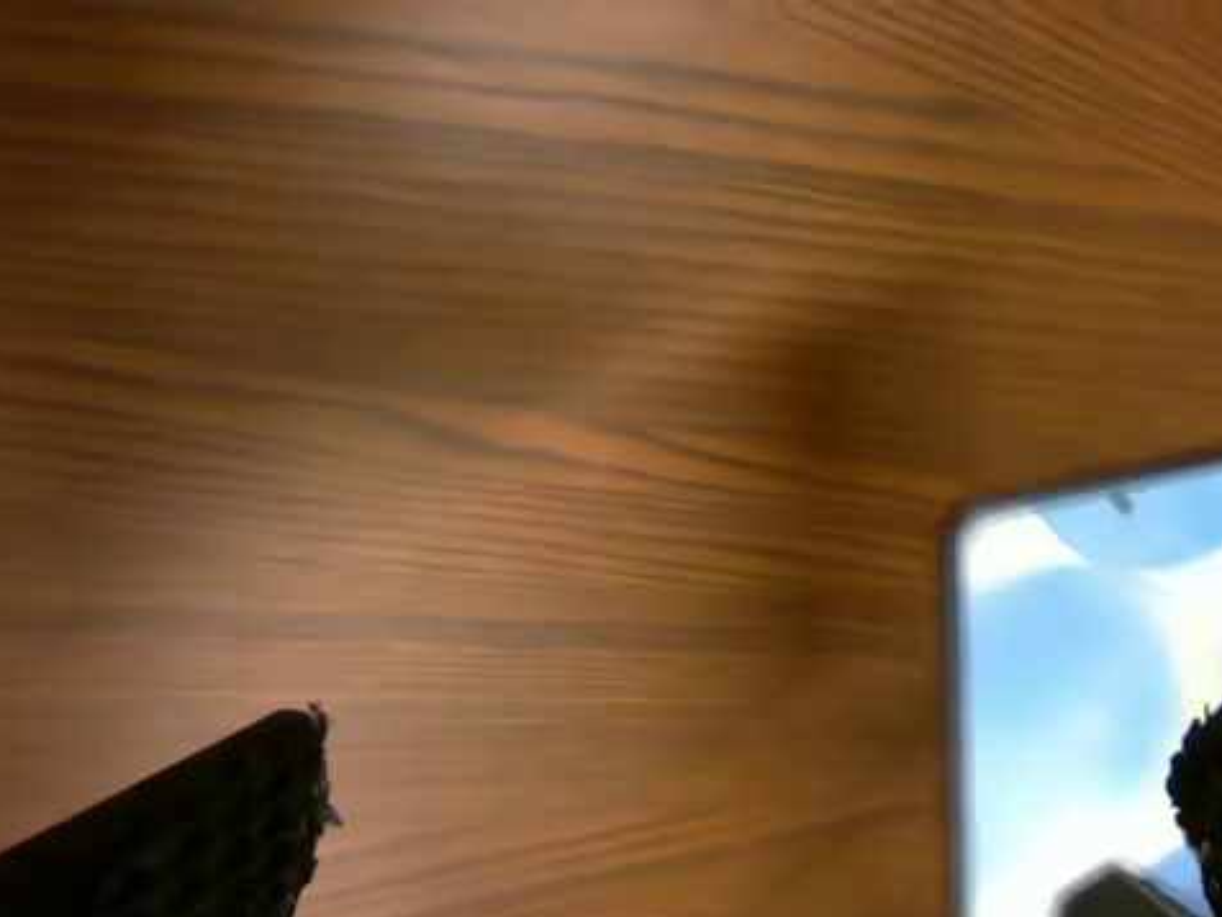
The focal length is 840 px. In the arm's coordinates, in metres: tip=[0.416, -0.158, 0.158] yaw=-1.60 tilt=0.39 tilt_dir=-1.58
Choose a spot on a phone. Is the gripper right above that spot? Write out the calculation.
Phone: at (1046, 774)
Where the gripper would land: (501, 343)
Gap right in the picture: about 0.094 m
Gap up in the picture: about -0.072 m
Picture right, in the arm's axes = (cos(yaw), sin(yaw)) = (cos(-1.60), sin(-1.60)) = (-0.029, -1.000)
Picture up, in the arm's axes = (-sin(yaw), cos(yaw)) = (1.000, -0.029)
Move = gap right * picture right + gap up * picture up = 0.094 * (-0.029, -1.000) + (-0.072) * (1.000, -0.029) = (-0.075, -0.092) m
New position = tip + move = (0.416, -0.158) + (-0.075, -0.092) = (0.341, -0.250) m
Distance to move = sqrt((-0.075)^2 + (-0.092)^2) = 0.119 m
Lined up (within 0.02 m)? 0.119 >= 0.02, so no
